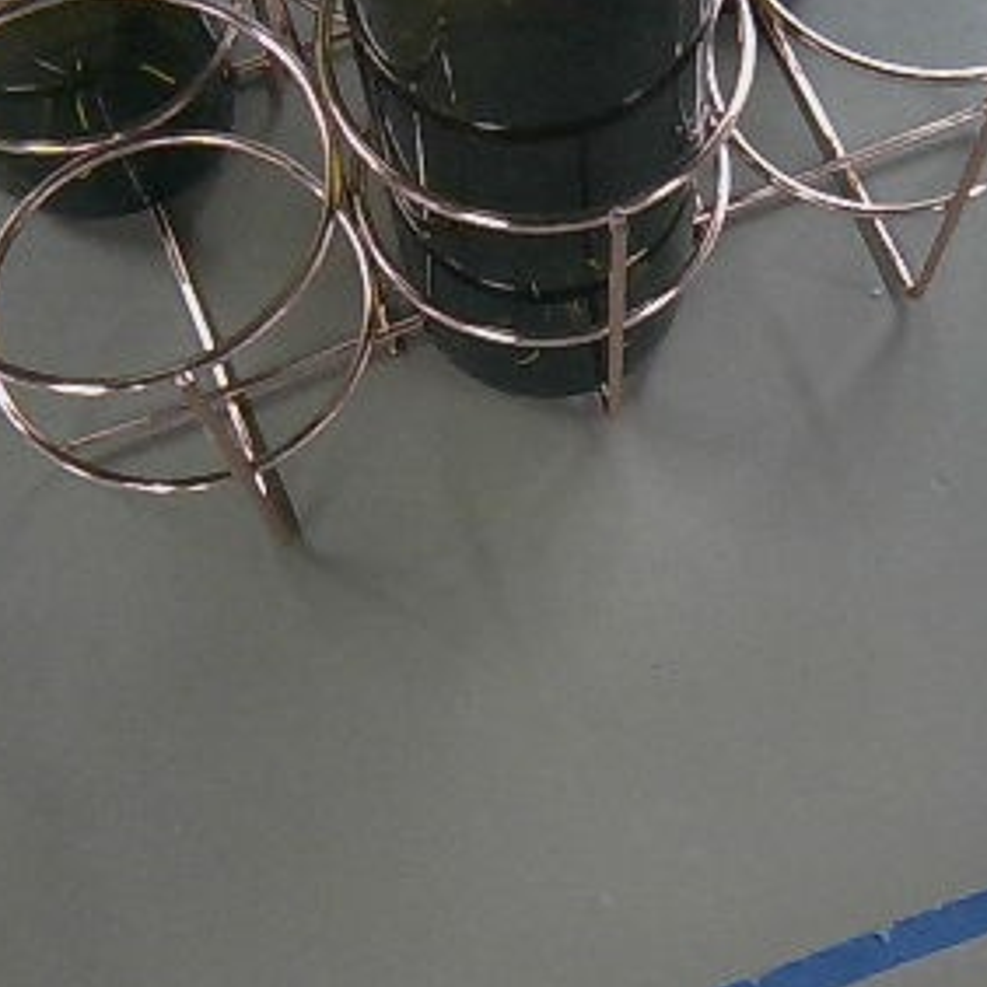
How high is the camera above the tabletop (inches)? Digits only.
15.6
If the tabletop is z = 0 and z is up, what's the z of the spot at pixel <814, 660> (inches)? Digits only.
0.0
